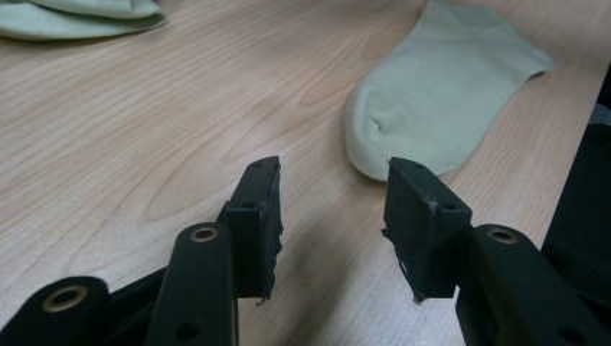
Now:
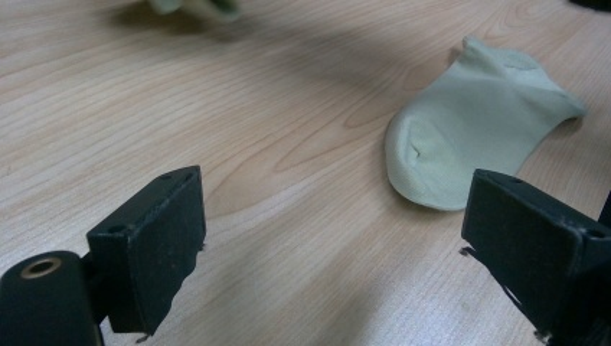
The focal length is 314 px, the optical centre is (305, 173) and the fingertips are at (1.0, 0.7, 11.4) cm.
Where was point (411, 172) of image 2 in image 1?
[370, 147]
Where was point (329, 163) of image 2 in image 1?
[285, 146]
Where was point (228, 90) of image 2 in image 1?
[171, 77]
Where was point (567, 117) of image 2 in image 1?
[534, 72]
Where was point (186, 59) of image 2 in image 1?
[121, 48]
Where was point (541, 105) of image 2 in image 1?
[507, 62]
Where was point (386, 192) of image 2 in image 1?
[348, 170]
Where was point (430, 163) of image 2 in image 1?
[392, 135]
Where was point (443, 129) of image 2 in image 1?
[404, 96]
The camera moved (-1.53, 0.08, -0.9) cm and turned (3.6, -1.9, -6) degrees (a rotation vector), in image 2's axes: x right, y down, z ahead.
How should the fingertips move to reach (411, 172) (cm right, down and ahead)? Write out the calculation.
Same point in image 1: (370, 147)
Lens distortion: small
Without the rotation = (370, 147) rotated by (-3.6, 1.9, 6) degrees = (382, 174)
Shift in x = 382 - 411 = -29 px
Pixels from centre = 382 - 305 = 77 px
Depth = (focal length · move right - pixels from centre · move ahead) / shift = (314 · (-1.53) - 77 · (-0.9)) / (-29) = (-480.42 - (-69.3)) / (-29) = -411.12 / (-29) = 14.2 cm
Right of the camera = (x - centre x) · depth / focal length = (411 - 305) · 14.2 / 314 = 4.8 cm
Down from the camera = (y - centre y) · depth / focal length = (172 - 173) · 14.2 / 314 = 0.0 cm
From the fingertips = (right, down, depth) - fingertips = (4.8, 0.0, 14.2) - (1.0, 0.7, 11.4) = (3.8, -0.7, 2.8) cm
Is that point where the fingertips would close? no
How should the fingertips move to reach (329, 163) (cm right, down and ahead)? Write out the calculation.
Same point in image 1: (285, 146)
Lens distortion: small
Without the rotation = (285, 146) rotated by (-3.6, 1.9, 6) degrees = (297, 164)
Shift in x = 297 - 329 = -32 px
Pixels from centre = 297 - 305 = -8 px
Depth = (focal length · move right - pixels from centre · move ahead) / shift = (314 · (-1.53) - (-8) · (-0.9)) / (-32) = (-480.42 - 7.2) / (-32) = -487.62 / (-32) = 15.2 cm
Right of the camera = (x - centre x) · depth / focal length = (329 - 305) · 15.2 / 314 = 1.2 cm
Down from the camera = (y - centre y) · depth / focal length = (163 - 173) · 15.2 / 314 = -0.5 cm
From the fingertips = (right, down, depth) - fingertips = (1.2, -0.5, 15.2) - (1.0, 0.7, 11.4) = (0.2, -1.2, 3.8) cm
Is that point where the fingertips would close? no
